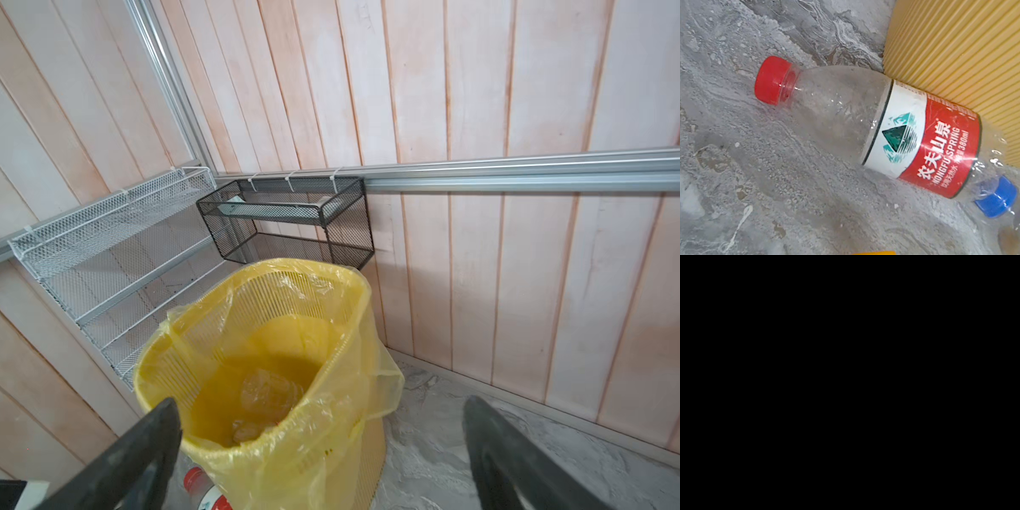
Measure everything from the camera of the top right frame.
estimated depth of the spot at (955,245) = 25.8 centimetres.
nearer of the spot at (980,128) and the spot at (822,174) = The spot at (980,128).
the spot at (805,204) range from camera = 23.4 centimetres.
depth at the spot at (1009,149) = 27.0 centimetres.
